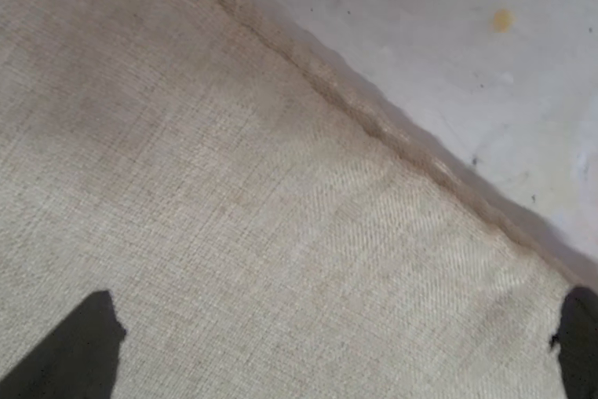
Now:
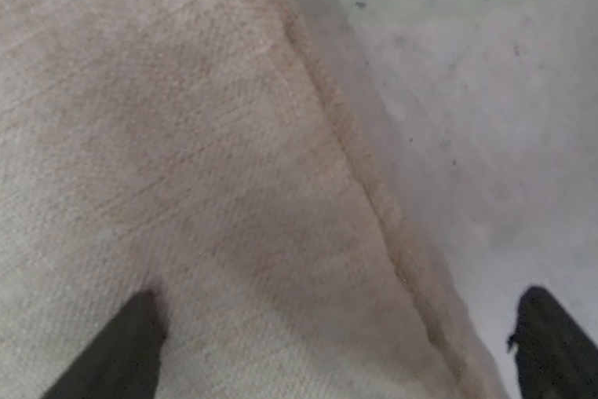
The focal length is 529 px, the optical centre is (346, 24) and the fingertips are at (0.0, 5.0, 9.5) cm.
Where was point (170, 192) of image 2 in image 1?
[154, 114]
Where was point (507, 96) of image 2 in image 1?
out of view
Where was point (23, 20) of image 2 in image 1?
[4, 38]
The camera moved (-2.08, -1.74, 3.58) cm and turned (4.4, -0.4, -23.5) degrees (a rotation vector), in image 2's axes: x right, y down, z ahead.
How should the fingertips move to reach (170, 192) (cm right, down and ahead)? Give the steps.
Same point in image 1: (154, 114)
Lens distortion: small
Corrected for the turn = (154, 114) rotated by (-4.4, 0.4, 23.5) degrees = (128, 70)
Parallax in y = 70 - 192 = -122 px
Pixels from centre = 70 - 24 = 46 px
Depth = (focal length · move down - pixels from centre · move ahead) / parallax = (529 · (-1.74) - 46 · 3.58) / (-122) = (-920.46 - 164.68) / (-122) = -1085.14 / (-122) = 8.9 cm
Right of the camera ≈ -2.9 cm
Down from the camera ≈ 2.6 cm
From the fingertips = (right, down, depth) - fingertips = (-2.9, 2.6, 8.9) - (0.0, 5.0, 9.5) = (-2.9, -2.4, -0.6) cm
Would closing now pinch that exact spot? no
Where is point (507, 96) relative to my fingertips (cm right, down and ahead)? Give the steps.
Same point in image 1: out of view, so can't triangulate
Estimated depth ≈ 10.5 cm
Right of the camera = (x - centre x) · depth / focal length = (507 - 346) · 10.5 / 529 = 3.2 cm
Down from the camera = (y - centre y) · depth / focal length = (96 - 24) · 10.5 / 529 = 1.4 cm
From the fingertips = (right, down, depth) - fingertips = (3.2, 1.4, 10.5) - (0.0, 5.0, 9.5) = (3.2, -3.6, 1.0) cm
Would closing now pinch that exact spot? no
